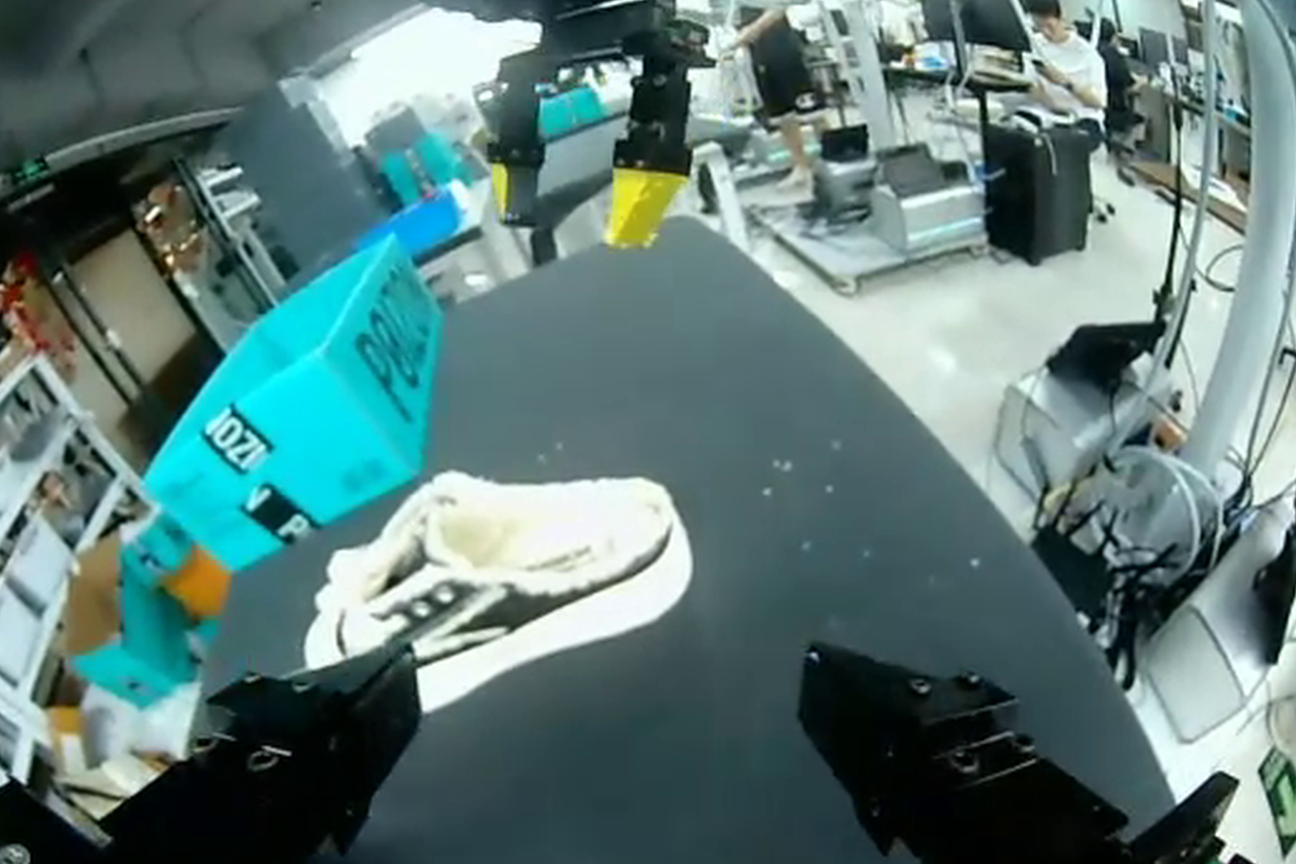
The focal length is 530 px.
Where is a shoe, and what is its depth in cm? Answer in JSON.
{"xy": [483, 573], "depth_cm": 23.9}
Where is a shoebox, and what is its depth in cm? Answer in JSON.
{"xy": [305, 428], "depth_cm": 41.3}
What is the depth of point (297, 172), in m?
1.321
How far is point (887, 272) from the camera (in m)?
1.684
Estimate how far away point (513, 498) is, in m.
0.298
